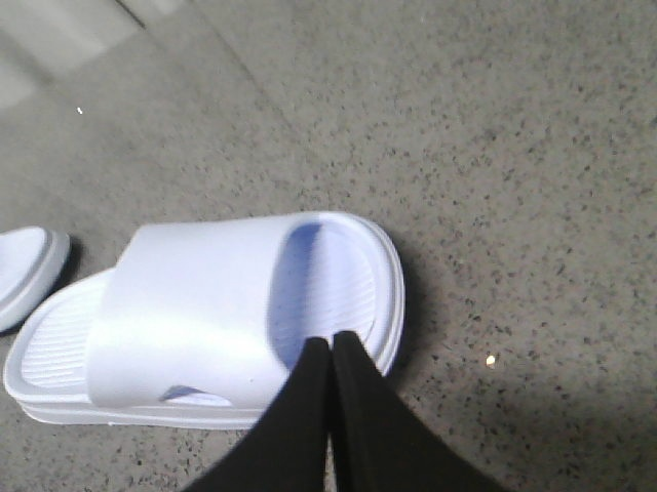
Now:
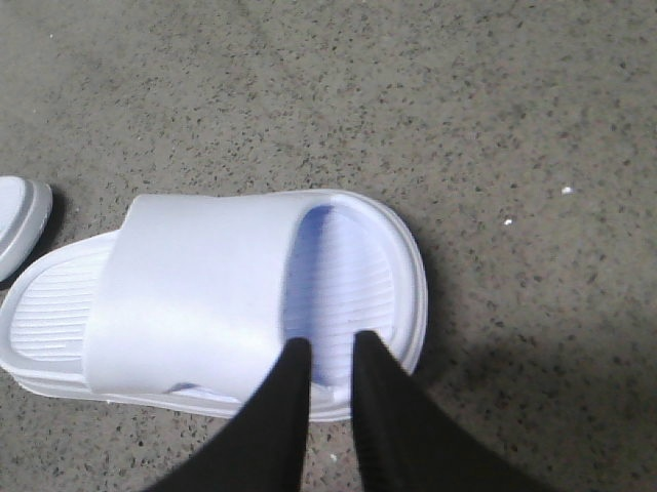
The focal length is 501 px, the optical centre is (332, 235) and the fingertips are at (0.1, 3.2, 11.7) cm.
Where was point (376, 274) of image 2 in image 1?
[359, 279]
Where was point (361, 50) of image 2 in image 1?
[352, 99]
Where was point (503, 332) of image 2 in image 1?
[480, 325]
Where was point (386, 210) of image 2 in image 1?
[369, 223]
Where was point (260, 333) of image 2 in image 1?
[249, 336]
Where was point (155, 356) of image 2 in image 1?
[152, 362]
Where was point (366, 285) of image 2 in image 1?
[351, 290]
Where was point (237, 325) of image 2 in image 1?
[228, 329]
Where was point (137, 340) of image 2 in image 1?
[135, 349]
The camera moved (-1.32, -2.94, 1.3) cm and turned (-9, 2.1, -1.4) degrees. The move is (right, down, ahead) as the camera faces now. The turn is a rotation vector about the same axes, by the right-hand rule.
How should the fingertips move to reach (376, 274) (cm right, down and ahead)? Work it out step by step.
Same point in image 1: (359, 279)
Lens distortion: small
Without the rotation = (359, 279) rotated by (9, -2.1, 1.4) degrees = (340, 201)
Shift in y = 201 − 274 = -73 px
Pixels from centre = 201 − 235 = -34 px
Depth = (focal length × move down − pixels from centre × move ahead) / shift = (501 × (-2.94) − (-34) × 1.3) / (-73) = (-1472.94 − (-44.2)) / (-73) = -1428.74 / (-73) = 19.6 cm
Right of the camera = (x − centre x) × depth / focal length = (376 − 332) × 19.6 / 501 = 1.7 cm
Down from the camera = (y − centre y) × depth / focal length = (274 − 235) × 19.6 / 501 = 1.5 cm
Offset = (right, down, depth) − fingertips = (1.7, 1.5, 19.6) − (0.1, 3.2, 11.7) = (1.6, -1.7, 7.9) cm
Between the fingers? no
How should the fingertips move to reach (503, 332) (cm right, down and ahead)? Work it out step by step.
Same point in image 1: (480, 325)
Lens distortion: small
Without the rotation = (480, 325) rotated by (9, -2.1, 1.4) degrees = (457, 248)
Shift in y = 248 − 332 = -84 px
Pixels from centre = 248 − 235 = 13 px
Depth = (focal length × move down − pixels from centre × move ahead) / shift = (501 × (-2.94) − 13 × 1.3) / (-84) = (-1472.94 − 16.9) / (-84) = -1489.84 / (-84) = 17.7 cm
Right of the camera = (x − centre x) × depth / focal length = (503 − 332) × 17.7 / 501 = 6.0 cm
Down from the camera = (y − centre y) × depth / focal length = (332 − 235) × 17.7 / 501 = 3.4 cm
Offset = (right, down, depth) − fingertips = (6.0, 3.4, 17.7) − (0.1, 3.2, 11.7) = (5.9, 0.2, 6.0) cm
Between the fingers? no
